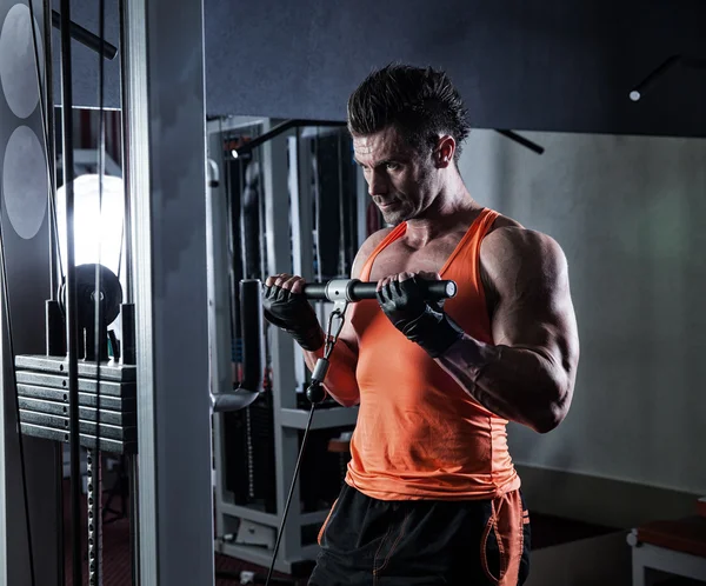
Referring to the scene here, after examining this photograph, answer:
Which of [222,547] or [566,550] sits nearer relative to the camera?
[566,550]

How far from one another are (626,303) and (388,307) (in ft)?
11.4

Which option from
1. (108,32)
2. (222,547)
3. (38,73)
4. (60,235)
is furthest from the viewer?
(222,547)

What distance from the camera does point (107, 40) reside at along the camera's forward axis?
2.23 m

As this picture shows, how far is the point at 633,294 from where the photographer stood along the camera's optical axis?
464cm

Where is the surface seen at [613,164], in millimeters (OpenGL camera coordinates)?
(1315, 650, -4703)

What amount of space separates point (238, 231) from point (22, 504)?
10.2 ft

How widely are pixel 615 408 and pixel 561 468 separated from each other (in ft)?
1.53

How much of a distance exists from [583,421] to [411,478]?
11.2 feet

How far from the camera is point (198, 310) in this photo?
1.23 meters

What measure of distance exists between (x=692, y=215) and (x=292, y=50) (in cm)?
258

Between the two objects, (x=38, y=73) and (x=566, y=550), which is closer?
(x=38, y=73)

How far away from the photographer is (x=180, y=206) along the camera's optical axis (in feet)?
3.98

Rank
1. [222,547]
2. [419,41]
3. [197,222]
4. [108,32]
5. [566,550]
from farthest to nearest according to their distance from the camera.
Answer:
[222,547] → [566,550] → [419,41] → [108,32] → [197,222]

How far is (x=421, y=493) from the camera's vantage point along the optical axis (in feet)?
5.33

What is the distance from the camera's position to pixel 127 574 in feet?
13.5

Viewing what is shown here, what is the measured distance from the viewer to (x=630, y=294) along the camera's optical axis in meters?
4.65

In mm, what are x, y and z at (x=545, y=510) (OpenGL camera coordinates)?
(1022, -1153, -4953)

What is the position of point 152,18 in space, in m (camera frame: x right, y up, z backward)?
(-0.25, 0.35, -1.18)

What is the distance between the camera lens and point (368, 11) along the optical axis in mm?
2639

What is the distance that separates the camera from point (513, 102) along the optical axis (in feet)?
9.61

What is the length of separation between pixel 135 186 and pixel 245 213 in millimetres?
3434

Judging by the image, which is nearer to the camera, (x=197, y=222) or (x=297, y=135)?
(x=197, y=222)
